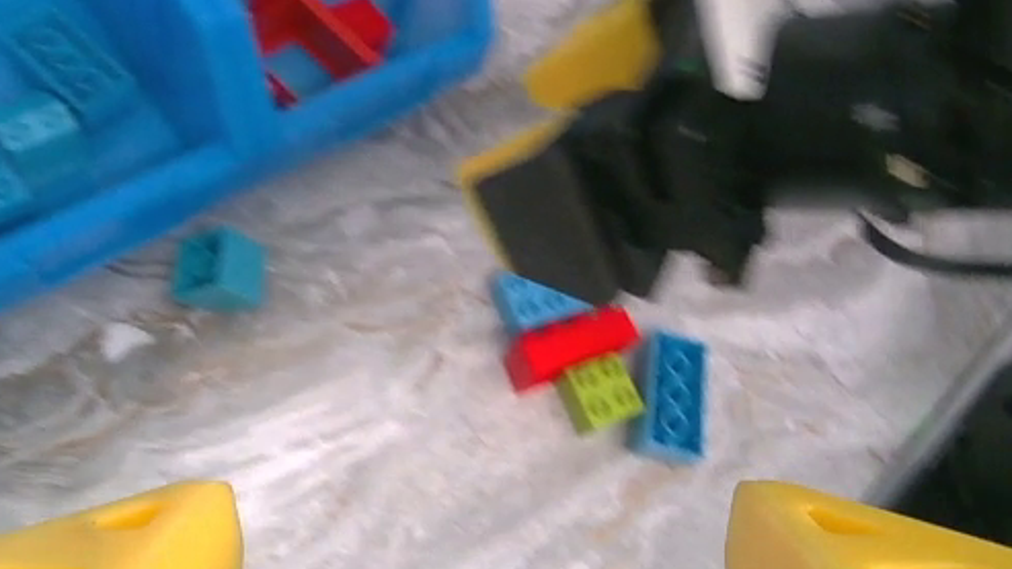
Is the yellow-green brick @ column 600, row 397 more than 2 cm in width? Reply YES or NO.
YES

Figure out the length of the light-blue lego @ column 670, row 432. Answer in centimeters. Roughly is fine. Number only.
7

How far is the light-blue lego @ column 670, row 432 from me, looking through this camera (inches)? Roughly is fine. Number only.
16

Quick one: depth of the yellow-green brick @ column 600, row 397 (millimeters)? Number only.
404

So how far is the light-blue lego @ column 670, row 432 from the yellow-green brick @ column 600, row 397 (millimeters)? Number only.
40

